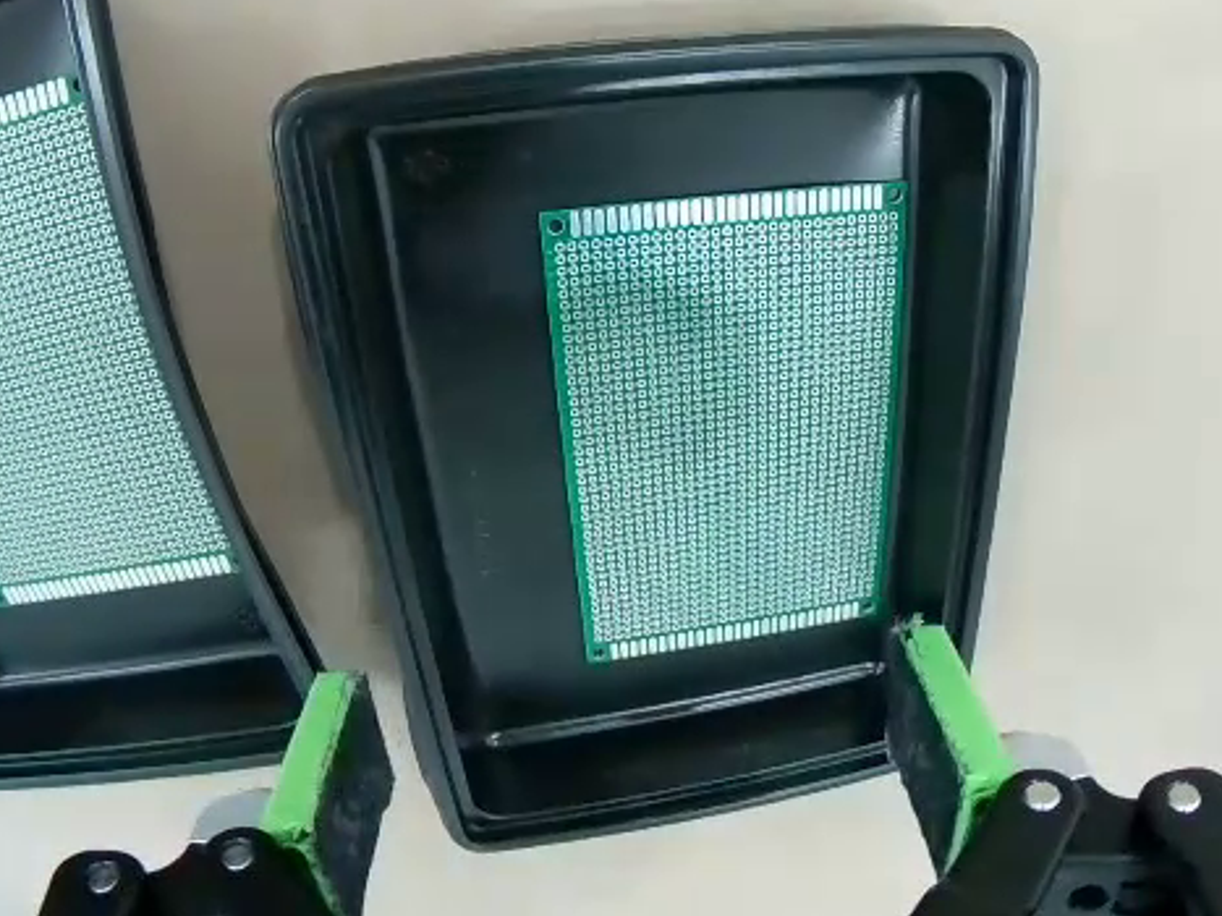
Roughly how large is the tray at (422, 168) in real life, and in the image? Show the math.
Actual span: about 13.6 cm
Edges: (346, 466), (1007, 397)
Span in the image = sqrt((1007 - 346)^2 + (466 - 397)^2) = 665 px
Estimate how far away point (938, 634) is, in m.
0.13
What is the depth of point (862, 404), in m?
0.22
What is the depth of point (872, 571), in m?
0.24
